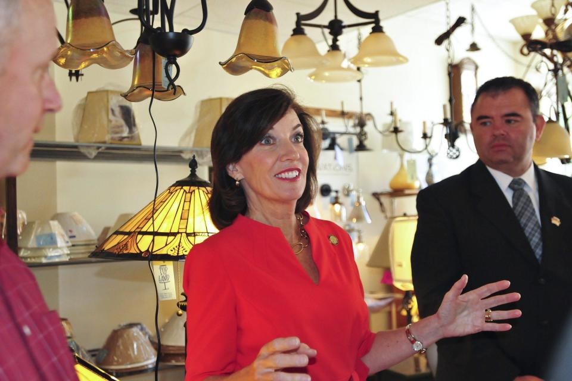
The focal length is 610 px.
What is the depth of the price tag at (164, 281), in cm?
185.4
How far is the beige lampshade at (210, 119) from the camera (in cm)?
360.2
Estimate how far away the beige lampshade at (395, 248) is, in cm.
320.1
